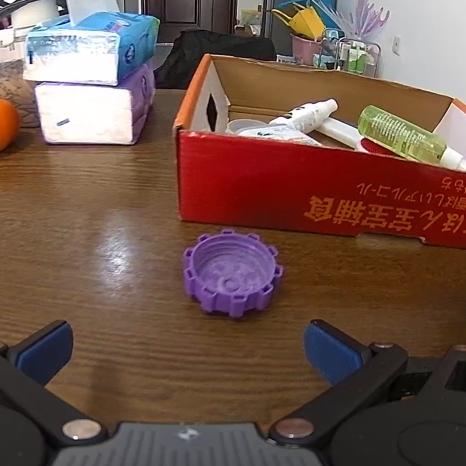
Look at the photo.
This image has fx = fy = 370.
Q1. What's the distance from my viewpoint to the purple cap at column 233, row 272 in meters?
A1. Approximately 0.195 m

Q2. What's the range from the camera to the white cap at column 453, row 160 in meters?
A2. Approximately 0.233 m

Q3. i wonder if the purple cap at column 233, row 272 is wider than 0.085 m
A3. No

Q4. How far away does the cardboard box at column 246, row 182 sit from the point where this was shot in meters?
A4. Approximately 0.222 m

